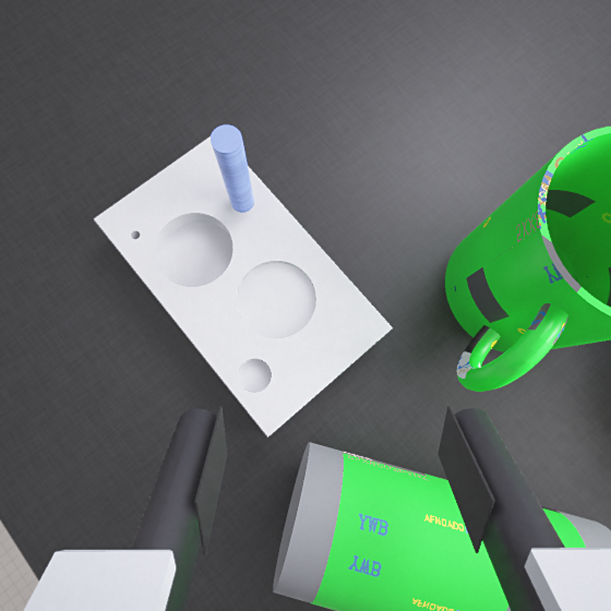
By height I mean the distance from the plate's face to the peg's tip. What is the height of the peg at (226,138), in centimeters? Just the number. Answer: 5.5
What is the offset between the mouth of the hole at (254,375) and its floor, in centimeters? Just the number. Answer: 0.5
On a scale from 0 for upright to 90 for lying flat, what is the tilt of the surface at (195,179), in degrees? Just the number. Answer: 90
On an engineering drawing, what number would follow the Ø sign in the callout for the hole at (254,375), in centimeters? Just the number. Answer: 1.6
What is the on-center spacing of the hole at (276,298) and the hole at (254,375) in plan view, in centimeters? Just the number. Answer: 3.9
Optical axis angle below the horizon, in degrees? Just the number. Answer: 78
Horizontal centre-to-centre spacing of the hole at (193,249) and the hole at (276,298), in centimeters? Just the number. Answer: 5.0
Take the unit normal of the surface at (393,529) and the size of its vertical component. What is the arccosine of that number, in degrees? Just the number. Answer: 20
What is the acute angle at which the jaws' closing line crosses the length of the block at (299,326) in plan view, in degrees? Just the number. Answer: 50
